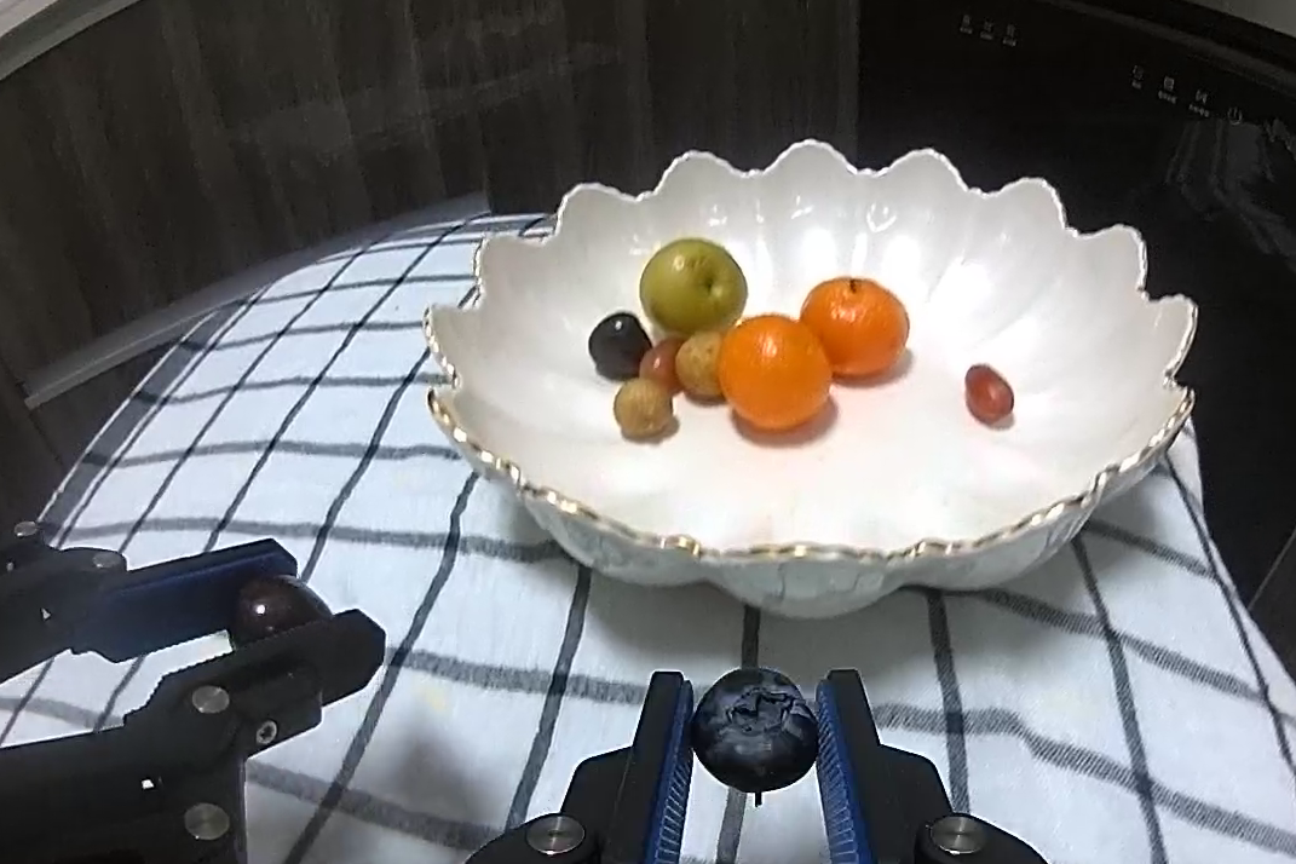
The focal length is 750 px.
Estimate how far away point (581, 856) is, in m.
0.074
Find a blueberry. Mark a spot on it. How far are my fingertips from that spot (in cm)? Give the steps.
Where the fingertips would meet: pixel (758, 699), depth ≈ 12.9 cm
Blueberry: pixel (754, 731), depth ≈ 11.4 cm
Forward = object depth - fingertip depth = 11.4 - 12.9 = -1.5 cm
Right of the fingertips ≈ -0.1 cm
Down from the fingertips ≈ 0.1 cm
Total distance = sqrt(forward^2 + right^2 + down^2) = sqrt((-1.5)^2 + (-0.1)^2 + 0.1^2) = 1.5 cm
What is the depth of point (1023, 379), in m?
0.302
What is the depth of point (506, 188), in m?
0.679
